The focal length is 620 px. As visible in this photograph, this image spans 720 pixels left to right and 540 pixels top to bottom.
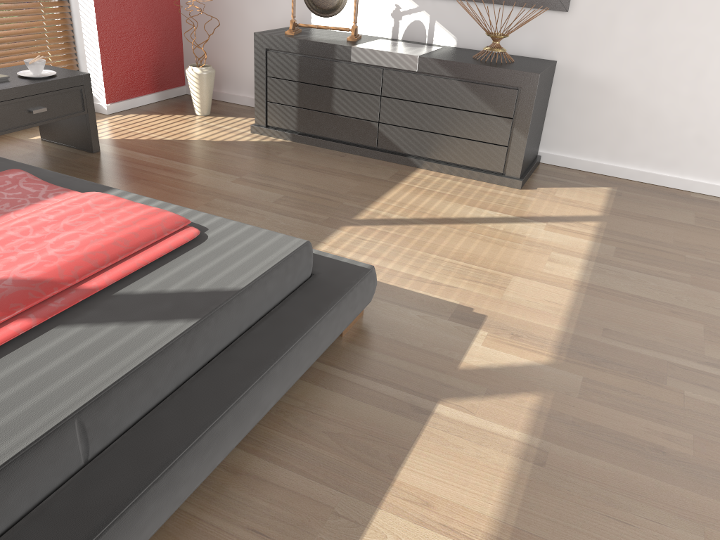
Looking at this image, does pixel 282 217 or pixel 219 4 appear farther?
pixel 219 4

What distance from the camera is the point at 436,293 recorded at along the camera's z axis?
2.32 m

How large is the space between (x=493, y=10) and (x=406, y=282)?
6.81 ft

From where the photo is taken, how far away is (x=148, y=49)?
171 inches

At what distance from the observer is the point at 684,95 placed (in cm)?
338

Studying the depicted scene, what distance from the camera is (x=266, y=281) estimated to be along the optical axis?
173cm

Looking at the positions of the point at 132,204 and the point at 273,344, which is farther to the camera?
the point at 132,204

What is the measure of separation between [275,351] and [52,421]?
58 cm

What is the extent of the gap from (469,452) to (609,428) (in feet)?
1.40

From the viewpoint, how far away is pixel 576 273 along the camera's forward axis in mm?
2535

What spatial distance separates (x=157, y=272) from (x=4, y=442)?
66 centimetres

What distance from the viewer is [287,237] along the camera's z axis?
1.94m

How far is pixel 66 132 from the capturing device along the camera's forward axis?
3.46 m

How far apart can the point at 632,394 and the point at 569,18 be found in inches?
95.2

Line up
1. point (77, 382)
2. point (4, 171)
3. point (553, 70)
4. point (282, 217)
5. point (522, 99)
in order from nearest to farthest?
point (77, 382) < point (4, 171) < point (282, 217) < point (522, 99) < point (553, 70)

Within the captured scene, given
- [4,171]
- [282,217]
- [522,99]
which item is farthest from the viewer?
[522,99]

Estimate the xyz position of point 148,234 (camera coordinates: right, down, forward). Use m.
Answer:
(-0.61, -0.10, 1.80)

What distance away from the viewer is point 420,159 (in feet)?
11.7

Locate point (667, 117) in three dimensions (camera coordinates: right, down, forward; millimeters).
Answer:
(1704, -843, 3454)

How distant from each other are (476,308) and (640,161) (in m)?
1.98

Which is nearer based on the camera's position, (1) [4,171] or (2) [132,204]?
(2) [132,204]

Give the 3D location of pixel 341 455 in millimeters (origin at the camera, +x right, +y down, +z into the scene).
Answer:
(-47, 464, 1561)

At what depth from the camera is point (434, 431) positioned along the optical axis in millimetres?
1660
